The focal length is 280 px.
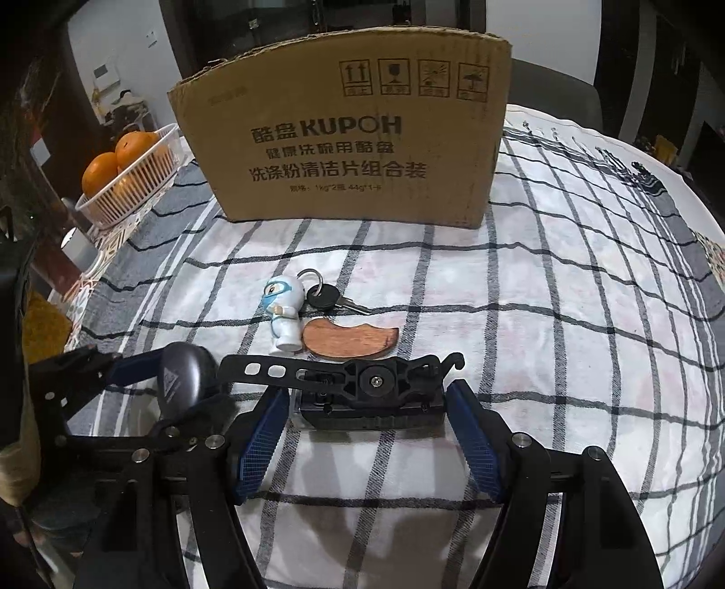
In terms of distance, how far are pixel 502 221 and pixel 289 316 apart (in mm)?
182

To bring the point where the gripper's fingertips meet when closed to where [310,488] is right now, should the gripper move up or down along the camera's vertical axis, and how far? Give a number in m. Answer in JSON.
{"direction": "down", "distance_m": 0.055}

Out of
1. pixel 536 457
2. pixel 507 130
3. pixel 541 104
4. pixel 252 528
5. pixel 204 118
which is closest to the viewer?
pixel 536 457

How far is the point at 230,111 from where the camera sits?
0.441 feet

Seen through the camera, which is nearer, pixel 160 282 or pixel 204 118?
pixel 204 118

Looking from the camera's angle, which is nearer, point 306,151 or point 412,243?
point 306,151

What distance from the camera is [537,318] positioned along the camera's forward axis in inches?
6.22

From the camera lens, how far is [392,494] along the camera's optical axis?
0.385ft

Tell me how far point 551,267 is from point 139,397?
330mm

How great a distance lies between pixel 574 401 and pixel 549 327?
0.051 meters

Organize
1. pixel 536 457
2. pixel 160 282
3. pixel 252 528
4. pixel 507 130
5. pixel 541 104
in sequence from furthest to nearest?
pixel 541 104 → pixel 507 130 → pixel 160 282 → pixel 252 528 → pixel 536 457

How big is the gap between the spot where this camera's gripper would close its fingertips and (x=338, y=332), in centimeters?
4.1

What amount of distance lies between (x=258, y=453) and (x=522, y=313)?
166 millimetres

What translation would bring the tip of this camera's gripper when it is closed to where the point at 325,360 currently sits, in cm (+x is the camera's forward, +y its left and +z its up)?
(3.0, 2.5, 0.8)

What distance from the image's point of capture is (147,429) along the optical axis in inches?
5.54

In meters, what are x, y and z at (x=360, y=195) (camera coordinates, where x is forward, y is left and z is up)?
(0.194, 0.005, 0.086)

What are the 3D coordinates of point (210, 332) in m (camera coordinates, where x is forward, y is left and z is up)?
(0.178, 0.112, -0.015)

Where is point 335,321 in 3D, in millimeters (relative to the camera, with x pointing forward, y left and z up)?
(172, 19, -6)

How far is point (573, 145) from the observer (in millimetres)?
301

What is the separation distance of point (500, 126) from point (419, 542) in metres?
0.230

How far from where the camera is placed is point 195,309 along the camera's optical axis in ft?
0.624

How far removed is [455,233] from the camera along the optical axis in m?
0.202

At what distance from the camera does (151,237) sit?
0.849 feet

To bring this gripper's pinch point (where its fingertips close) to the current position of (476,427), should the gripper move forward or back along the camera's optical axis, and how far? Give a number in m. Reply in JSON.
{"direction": "back", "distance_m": 0.046}

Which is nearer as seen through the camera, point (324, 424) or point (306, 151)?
point (324, 424)

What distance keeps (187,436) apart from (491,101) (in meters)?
0.233

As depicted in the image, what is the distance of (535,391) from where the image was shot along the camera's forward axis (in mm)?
135
